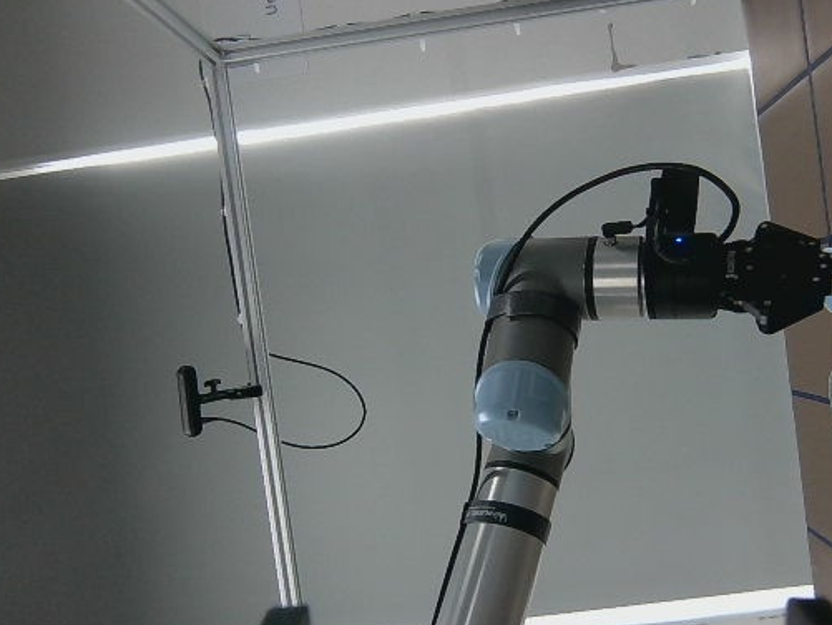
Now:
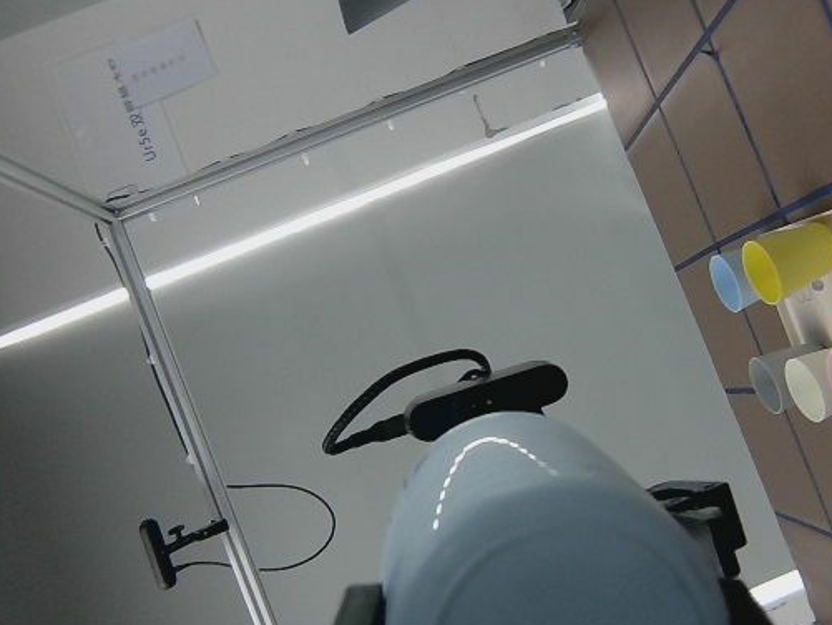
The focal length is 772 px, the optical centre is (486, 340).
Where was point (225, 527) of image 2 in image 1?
[258, 393]
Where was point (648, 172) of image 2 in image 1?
[776, 143]
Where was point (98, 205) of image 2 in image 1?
[207, 42]
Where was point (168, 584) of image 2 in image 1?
[193, 432]
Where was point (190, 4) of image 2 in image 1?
out of view
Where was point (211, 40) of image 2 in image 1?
out of view
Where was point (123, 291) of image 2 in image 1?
[213, 140]
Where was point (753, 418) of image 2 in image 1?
[812, 427]
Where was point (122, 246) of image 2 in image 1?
[220, 91]
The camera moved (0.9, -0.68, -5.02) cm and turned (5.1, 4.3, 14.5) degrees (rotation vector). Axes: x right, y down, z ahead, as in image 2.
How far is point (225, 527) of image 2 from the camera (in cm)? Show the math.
Match in image 1: (258, 393)
Lens distortion: small
Corrected for the turn = (258, 393) rotated by (-5.1, -4.3, -14.5) degrees = (221, 529)
Parallax in x = 221 - 225 = -4 px, too small to triangulate
Depth by eye ~ 141.2 cm
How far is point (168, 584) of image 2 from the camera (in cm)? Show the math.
Match in image 1: (193, 432)
Lens distortion: small
Corrected for the turn = (193, 432) rotated by (-5.1, -4.3, -14.5) degrees = (162, 588)
Parallax in x = 162 - 168 = -6 px, too small to triangulate
Depth by eye ~ 132.2 cm
